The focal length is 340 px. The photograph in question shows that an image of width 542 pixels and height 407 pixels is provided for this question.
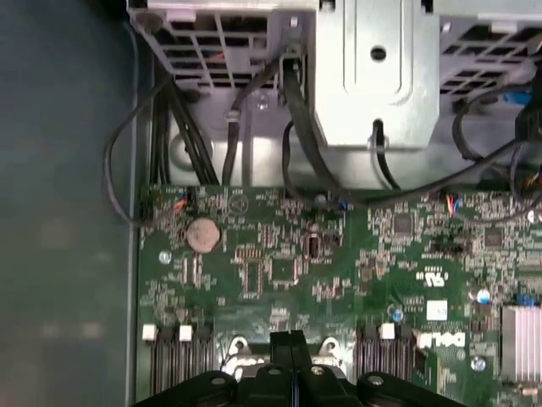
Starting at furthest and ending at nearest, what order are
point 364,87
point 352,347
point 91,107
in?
1. point 352,347
2. point 91,107
3. point 364,87

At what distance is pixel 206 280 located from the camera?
0.205 meters

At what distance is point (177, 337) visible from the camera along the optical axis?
0.656 feet

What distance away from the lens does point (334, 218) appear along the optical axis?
0.208 metres

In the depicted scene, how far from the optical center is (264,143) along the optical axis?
22.2 cm

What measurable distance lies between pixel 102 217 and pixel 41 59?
74mm

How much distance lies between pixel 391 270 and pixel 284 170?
91mm

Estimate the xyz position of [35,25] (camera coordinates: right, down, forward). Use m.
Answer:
(-0.082, -0.064, 0.116)

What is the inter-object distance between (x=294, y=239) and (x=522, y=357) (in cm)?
15.3

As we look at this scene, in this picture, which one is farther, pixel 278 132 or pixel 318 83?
pixel 278 132

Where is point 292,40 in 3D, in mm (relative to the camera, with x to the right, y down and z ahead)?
(11, -75, 151)

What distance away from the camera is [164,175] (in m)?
0.219

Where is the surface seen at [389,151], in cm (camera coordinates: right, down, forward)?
(4.8, -2.2, 13.5)

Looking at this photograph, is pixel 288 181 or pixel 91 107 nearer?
pixel 91 107

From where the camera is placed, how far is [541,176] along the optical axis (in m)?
0.205

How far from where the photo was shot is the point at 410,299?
20.8 cm

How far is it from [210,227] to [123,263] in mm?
53

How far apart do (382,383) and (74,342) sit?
0.405 ft

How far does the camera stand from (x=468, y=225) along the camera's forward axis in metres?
0.209

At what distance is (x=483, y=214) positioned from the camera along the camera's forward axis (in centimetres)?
21.0

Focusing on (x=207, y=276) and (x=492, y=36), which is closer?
(x=492, y=36)

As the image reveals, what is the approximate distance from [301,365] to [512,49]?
0.171 meters

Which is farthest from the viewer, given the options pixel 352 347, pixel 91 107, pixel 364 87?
pixel 352 347
